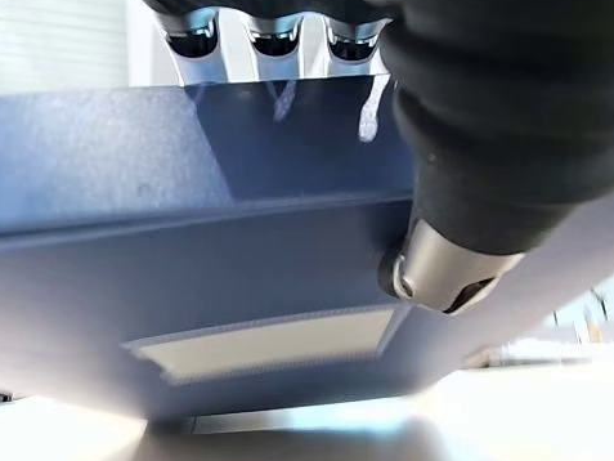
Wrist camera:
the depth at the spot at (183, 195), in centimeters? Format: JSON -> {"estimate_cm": 10}
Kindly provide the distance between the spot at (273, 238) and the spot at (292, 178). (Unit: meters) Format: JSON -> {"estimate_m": 0.02}
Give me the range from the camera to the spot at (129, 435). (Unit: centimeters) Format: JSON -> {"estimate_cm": 26}
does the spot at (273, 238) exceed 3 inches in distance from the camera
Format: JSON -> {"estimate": true}
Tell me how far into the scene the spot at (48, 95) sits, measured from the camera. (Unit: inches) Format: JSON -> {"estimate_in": 4}
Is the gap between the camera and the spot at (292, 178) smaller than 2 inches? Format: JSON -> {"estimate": false}
